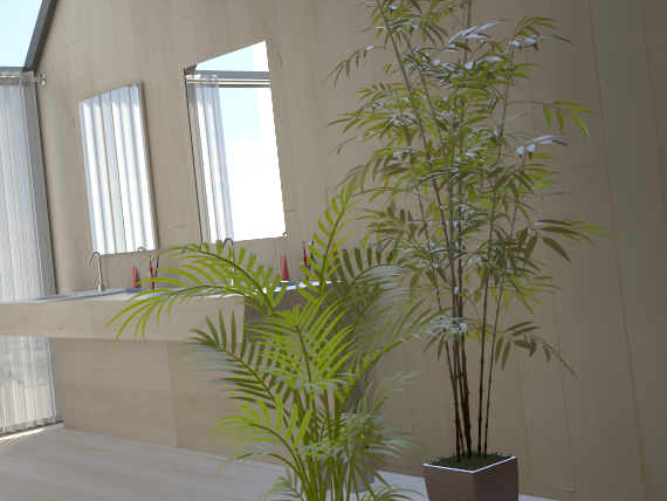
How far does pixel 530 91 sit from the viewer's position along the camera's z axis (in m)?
3.50

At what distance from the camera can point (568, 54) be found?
133 inches

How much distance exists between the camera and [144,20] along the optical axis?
5.22 m

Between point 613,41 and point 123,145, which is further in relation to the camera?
point 123,145

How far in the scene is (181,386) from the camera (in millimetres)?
5025

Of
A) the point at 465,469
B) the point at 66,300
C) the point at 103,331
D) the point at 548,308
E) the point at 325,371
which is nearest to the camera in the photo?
the point at 325,371

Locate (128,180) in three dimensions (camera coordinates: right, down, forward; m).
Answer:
(-1.09, -0.37, 5.44)

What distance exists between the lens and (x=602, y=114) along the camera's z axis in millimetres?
3306

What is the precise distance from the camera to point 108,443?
5412mm

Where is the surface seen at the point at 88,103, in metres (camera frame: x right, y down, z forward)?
(-1.36, -0.82, 5.68)

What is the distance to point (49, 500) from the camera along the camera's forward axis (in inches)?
169

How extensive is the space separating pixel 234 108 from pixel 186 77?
42 cm

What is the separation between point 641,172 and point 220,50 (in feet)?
7.36

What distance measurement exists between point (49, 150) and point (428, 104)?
3.52 meters

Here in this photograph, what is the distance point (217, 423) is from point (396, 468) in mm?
1033

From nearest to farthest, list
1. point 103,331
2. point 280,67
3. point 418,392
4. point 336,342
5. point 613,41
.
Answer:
point 336,342
point 613,41
point 418,392
point 280,67
point 103,331

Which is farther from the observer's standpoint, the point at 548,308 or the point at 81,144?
the point at 81,144

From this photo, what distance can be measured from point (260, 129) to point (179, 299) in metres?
0.88

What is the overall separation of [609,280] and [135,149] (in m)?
2.84

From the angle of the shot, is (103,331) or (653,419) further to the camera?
(103,331)

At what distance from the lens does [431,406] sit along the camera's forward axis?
399cm

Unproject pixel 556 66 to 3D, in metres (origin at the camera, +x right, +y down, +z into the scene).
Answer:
(0.73, -0.61, 3.42)

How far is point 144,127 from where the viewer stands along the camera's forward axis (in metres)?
5.29
